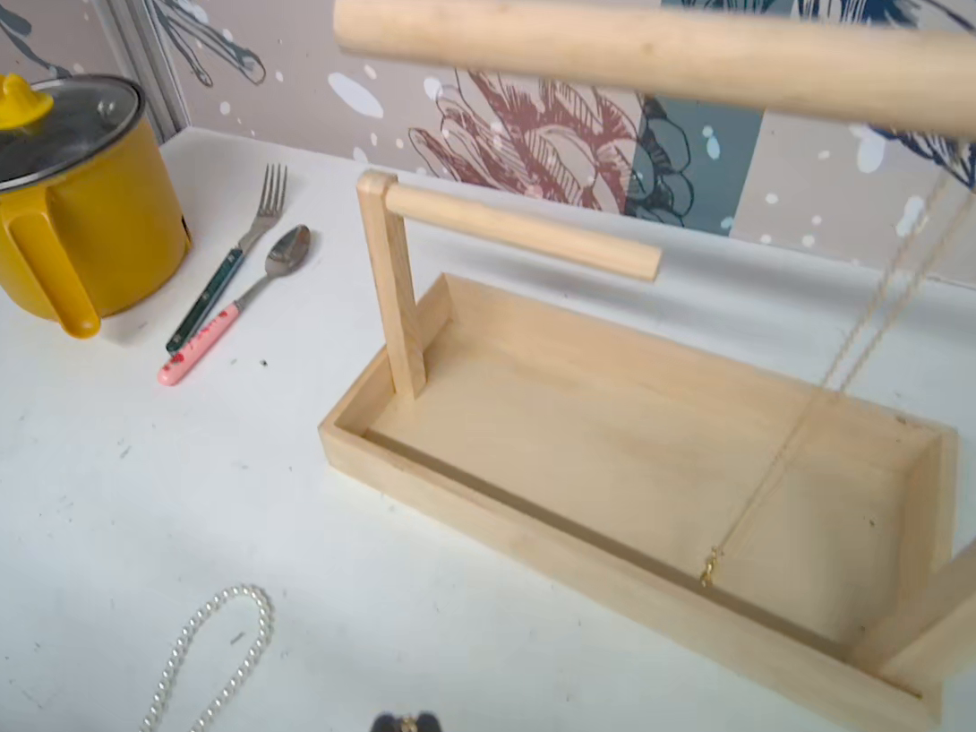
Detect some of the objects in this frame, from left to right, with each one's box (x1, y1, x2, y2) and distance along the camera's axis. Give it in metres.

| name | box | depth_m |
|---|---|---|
| pink handled spoon | [158, 225, 312, 386] | 0.505 |
| fork with dark handle | [166, 164, 287, 353] | 0.568 |

